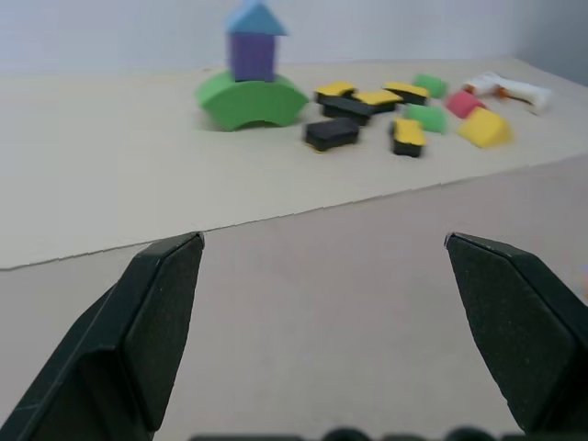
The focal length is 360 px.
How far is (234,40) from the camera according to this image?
37.1cm

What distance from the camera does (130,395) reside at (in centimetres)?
6.3

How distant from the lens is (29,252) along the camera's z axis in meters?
0.257

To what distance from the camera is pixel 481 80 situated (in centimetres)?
59.9

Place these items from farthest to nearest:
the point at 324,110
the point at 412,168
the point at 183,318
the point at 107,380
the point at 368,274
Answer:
the point at 324,110 → the point at 412,168 → the point at 368,274 → the point at 183,318 → the point at 107,380

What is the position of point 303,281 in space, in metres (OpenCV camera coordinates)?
(0.007, 0.043, 0.260)

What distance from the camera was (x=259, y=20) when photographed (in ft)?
1.193

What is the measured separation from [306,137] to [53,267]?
276 millimetres

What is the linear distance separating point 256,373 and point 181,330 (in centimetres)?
13.2

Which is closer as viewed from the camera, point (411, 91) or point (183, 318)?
point (183, 318)

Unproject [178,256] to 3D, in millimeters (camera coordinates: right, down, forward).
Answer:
(-26, 8, 82)

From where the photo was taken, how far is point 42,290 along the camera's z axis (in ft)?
0.764

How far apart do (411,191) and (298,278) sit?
0.172 m

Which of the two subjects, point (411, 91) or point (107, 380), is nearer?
point (107, 380)

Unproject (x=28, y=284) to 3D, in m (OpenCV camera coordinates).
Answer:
(-0.174, 0.042, 0.236)

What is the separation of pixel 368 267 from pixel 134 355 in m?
0.231

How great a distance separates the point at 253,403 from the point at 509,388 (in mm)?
146

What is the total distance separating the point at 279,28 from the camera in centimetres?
37.7

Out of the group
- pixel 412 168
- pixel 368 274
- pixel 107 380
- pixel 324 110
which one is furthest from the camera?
pixel 324 110

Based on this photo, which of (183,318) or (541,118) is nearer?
(183,318)

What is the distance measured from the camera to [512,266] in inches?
2.96

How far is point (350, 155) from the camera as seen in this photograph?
16.29 inches

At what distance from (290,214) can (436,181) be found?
0.174 metres
